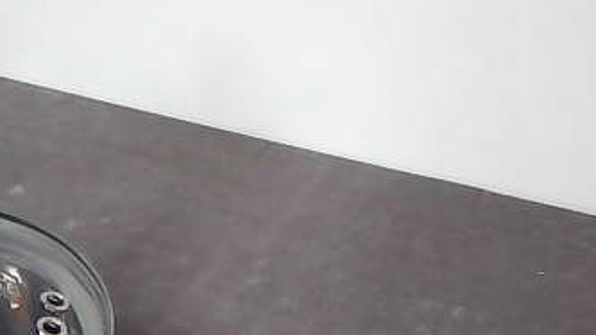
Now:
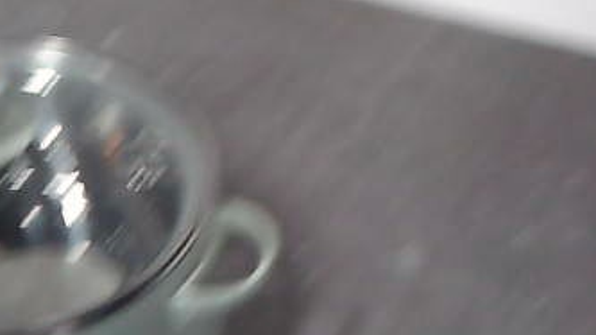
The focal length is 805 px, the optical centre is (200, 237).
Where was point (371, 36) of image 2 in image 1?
[265, 184]
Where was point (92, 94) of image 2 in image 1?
out of view
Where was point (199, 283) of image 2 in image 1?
out of view
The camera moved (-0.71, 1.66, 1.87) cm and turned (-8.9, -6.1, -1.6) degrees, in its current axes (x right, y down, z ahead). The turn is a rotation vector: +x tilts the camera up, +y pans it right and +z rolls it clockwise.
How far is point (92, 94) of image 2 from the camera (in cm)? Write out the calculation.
Match in image 1: out of view, so can't triangulate
Estimated depth ≈ 47.6 cm
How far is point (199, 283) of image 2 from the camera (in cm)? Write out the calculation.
Match in image 1: out of view, so can't triangulate
Estimated depth ≈ 39.6 cm
